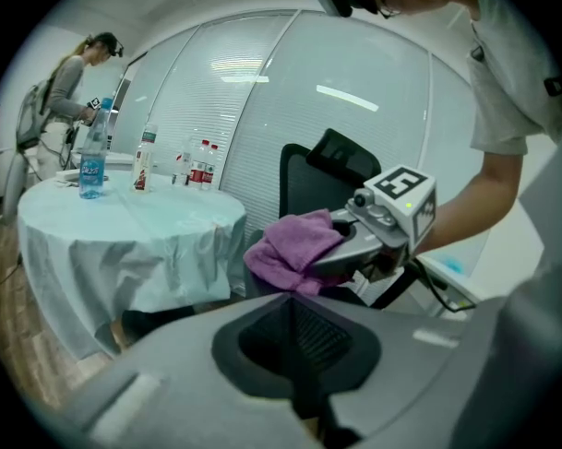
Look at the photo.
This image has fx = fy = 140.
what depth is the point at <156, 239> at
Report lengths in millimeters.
184 mm
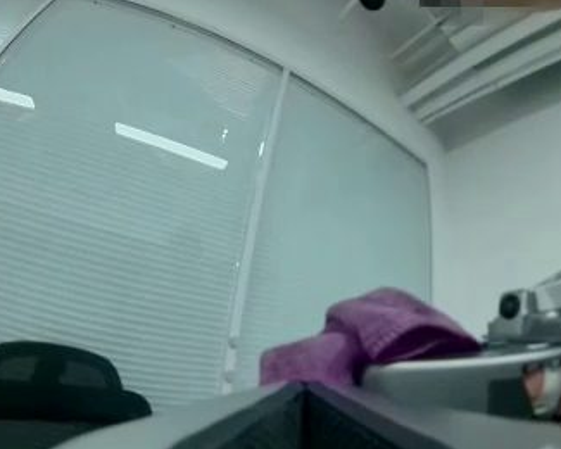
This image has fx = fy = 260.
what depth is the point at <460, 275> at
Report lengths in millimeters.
1225 mm
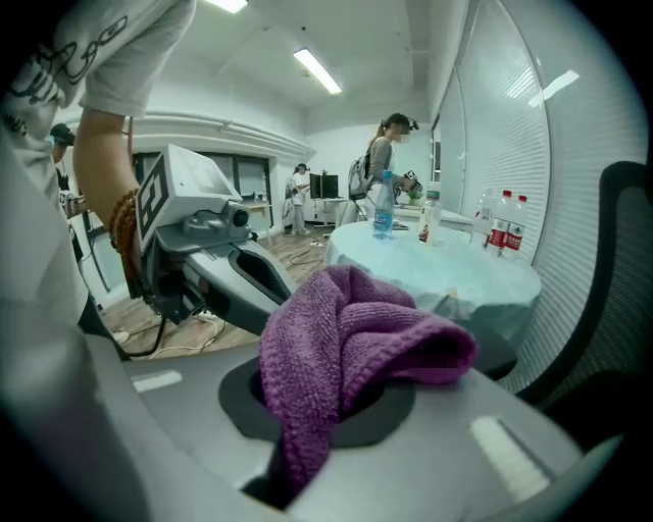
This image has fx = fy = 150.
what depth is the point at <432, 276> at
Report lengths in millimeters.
284 mm
